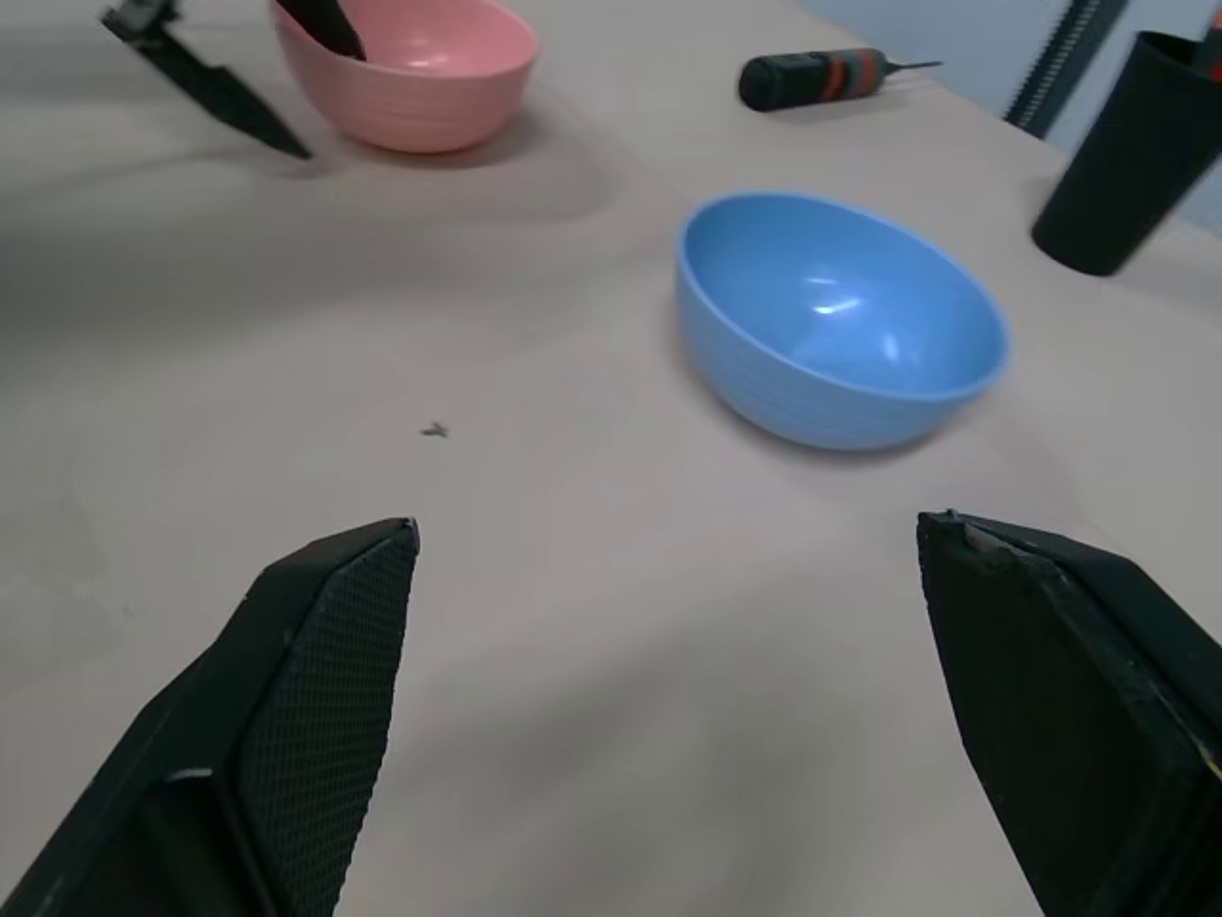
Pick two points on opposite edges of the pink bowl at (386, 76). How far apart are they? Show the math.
Real span: about 11.2 cm
Opposite edges: (296, 76), (527, 76)
Span in the image = 527 - 296 = 231 px
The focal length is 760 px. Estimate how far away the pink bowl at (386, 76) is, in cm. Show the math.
Distance = focal length * real span / span in the image = 760 * 11.2 / 231 = 36.8 cm
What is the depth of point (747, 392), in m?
0.275
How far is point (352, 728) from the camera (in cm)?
7.6
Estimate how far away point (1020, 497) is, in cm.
31.6
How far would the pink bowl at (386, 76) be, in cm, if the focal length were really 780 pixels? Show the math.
Distance = focal length * real span / span in the image = 780 * 11.2 / 231 = 37.8 cm
